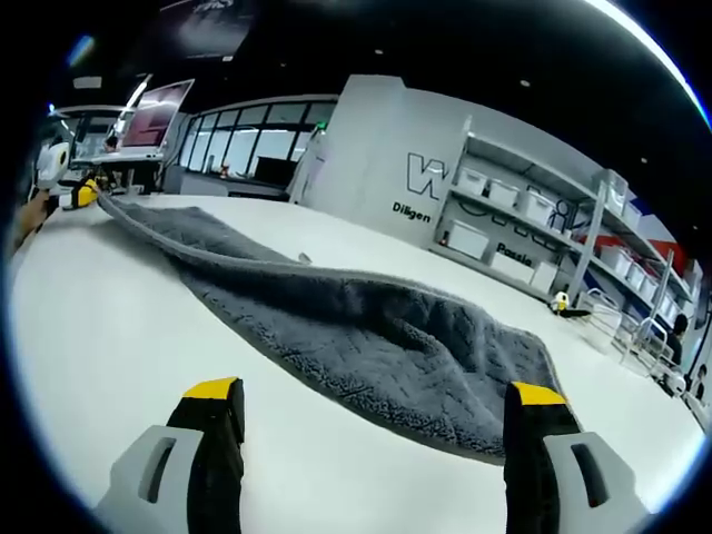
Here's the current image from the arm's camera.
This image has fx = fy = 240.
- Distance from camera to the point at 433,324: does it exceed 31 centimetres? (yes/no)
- no
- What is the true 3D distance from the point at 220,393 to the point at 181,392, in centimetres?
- 4.5 centimetres
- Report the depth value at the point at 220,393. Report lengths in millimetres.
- 72 millimetres
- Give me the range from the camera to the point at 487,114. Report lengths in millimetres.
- 2075 millimetres
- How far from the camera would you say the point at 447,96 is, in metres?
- 2.172 metres
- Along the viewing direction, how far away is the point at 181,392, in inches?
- 3.3 inches
